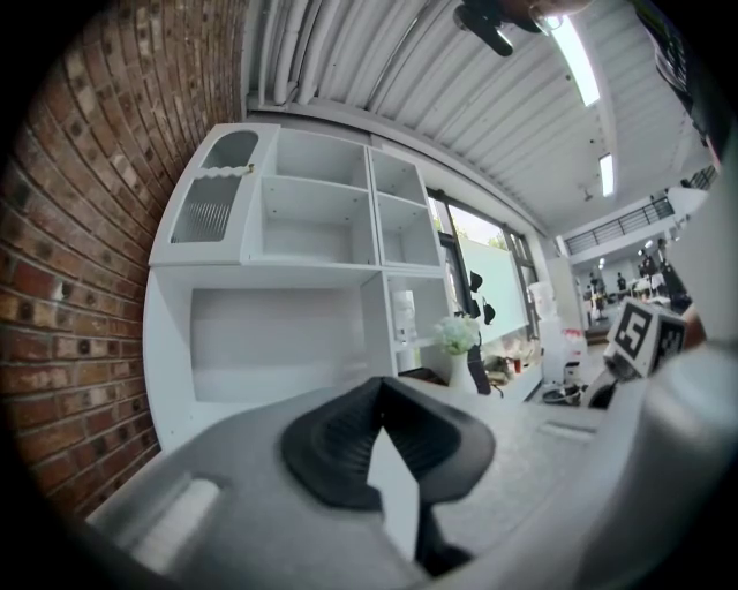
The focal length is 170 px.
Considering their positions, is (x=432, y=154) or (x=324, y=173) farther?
(x=432, y=154)

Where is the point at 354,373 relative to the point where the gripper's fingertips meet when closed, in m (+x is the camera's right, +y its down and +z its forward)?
(-0.102, 0.310, 0.621)

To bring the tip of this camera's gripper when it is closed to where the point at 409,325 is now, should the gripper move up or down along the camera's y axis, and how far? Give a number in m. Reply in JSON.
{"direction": "down", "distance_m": 0.059}

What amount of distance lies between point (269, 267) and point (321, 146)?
62.8cm

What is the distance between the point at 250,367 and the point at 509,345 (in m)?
2.635

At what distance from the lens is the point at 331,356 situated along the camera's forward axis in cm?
70.8

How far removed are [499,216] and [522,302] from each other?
4.722ft

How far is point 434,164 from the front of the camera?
4.850 feet

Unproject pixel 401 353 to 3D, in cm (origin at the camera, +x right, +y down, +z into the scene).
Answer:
(13.3, 30.8, 84.9)

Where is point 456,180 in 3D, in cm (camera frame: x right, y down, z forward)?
(90.6, -127.3, 166.1)

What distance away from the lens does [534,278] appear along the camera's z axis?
107.69 inches

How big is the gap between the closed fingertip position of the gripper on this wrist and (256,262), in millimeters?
446

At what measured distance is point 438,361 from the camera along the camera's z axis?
2.053 feet

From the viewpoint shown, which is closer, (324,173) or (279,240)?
(279,240)

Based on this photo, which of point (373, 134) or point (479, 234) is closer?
point (373, 134)

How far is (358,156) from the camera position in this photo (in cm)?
70.6

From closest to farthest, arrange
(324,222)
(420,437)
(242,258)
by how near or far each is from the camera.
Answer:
(420,437), (242,258), (324,222)

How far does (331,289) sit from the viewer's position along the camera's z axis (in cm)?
76.6

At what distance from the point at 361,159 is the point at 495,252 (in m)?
2.300

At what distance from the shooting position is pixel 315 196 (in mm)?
580

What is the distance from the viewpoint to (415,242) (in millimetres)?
802

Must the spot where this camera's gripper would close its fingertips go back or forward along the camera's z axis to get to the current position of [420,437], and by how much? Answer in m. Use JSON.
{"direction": "back", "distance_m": 0.040}

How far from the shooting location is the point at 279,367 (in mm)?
614

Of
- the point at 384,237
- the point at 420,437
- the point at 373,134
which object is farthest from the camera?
the point at 373,134

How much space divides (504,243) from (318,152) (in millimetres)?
3025

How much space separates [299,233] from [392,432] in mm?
775

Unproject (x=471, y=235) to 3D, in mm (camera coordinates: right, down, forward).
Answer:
(1220, -733, 2007)
